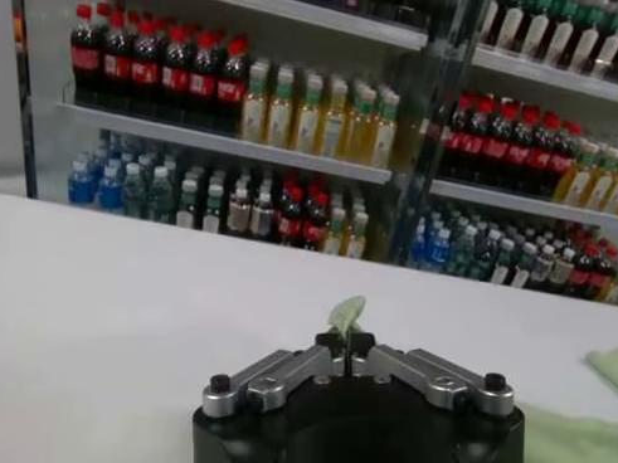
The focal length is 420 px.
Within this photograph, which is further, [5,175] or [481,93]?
[5,175]

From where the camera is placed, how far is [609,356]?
409 millimetres

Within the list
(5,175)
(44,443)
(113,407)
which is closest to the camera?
(44,443)

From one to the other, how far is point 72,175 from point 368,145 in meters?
0.822

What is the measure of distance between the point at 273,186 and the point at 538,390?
1.053m

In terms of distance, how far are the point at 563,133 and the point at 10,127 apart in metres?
2.023

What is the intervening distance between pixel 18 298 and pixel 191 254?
5.79 inches

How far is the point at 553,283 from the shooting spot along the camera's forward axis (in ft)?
4.409

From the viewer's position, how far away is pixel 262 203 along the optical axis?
1.200 metres

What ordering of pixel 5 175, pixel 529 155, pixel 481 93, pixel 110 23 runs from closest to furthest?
1. pixel 110 23
2. pixel 529 155
3. pixel 481 93
4. pixel 5 175

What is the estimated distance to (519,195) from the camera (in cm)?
121.9

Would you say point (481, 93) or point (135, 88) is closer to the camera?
point (135, 88)

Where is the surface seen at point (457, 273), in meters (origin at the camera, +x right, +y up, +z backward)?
(0.478, -0.136, -1.321)

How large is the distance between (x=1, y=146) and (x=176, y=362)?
1.922m

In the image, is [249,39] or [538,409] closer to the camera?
[538,409]

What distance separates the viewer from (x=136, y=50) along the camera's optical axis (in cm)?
104.2

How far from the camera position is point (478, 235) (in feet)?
4.297

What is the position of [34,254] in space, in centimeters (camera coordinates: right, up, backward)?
(-23.6, -2.0, -36.0)

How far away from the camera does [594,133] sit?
151.0 cm

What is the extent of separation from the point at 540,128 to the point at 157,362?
1249 millimetres

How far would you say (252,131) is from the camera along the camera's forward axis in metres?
1.131

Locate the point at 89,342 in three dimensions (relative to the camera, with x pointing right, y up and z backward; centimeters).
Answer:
(-15.1, -7.7, -28.7)

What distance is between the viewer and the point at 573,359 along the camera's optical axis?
15.46 inches
